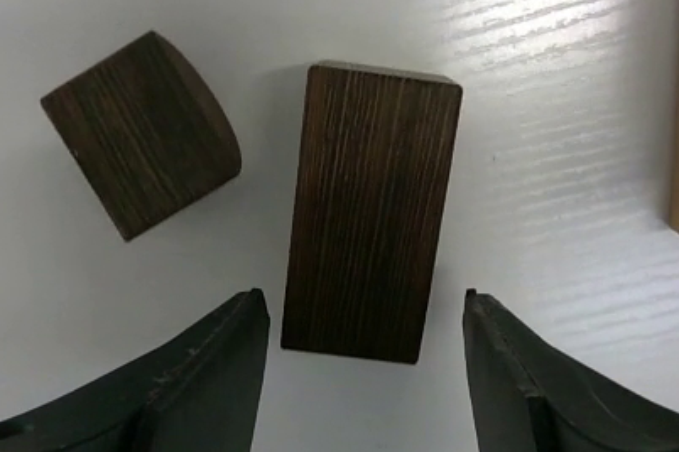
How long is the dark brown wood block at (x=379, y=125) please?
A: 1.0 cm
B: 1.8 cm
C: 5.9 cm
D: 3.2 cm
C
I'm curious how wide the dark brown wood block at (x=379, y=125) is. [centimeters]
2.9 cm
